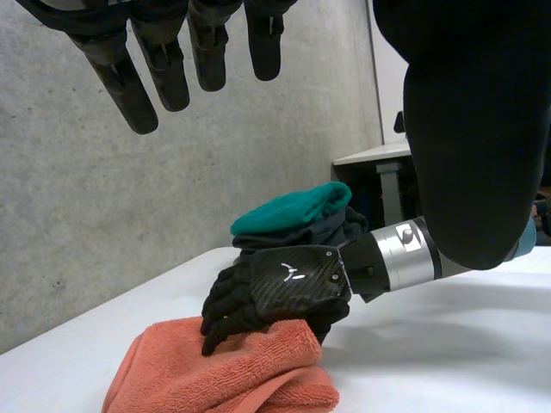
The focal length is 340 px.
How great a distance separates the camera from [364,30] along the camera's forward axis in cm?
242.8

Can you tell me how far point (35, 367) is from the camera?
492 mm

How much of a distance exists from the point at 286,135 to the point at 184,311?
3.158ft

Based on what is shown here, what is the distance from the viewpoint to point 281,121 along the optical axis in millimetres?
1375

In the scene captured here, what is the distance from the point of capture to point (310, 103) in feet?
5.274

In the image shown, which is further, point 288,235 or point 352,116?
point 352,116

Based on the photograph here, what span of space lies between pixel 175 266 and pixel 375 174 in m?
1.351

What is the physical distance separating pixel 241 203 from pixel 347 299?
84.4 centimetres

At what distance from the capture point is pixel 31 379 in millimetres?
458

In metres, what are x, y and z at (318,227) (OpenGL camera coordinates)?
(0.075, -0.032, -0.599)

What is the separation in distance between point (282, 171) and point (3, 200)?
0.941m

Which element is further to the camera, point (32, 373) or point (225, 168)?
point (225, 168)

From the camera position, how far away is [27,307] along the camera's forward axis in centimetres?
59.4

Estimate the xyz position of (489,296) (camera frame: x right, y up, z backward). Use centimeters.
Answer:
(29.2, -11.9, -45.9)

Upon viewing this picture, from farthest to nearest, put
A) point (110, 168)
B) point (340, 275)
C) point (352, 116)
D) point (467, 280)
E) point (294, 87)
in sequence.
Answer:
point (352, 116) > point (294, 87) > point (110, 168) > point (467, 280) > point (340, 275)

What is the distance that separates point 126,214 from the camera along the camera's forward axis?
2.531ft

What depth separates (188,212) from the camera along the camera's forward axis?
0.930 m

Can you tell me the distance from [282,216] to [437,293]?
0.281m

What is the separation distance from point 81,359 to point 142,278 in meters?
0.314

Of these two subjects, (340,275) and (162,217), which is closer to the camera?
(340,275)

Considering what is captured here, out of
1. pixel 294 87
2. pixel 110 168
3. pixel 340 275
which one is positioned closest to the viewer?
pixel 340 275

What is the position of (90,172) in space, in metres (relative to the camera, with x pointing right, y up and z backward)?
(-0.389, 0.078, -0.705)

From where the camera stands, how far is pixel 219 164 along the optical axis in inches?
41.30
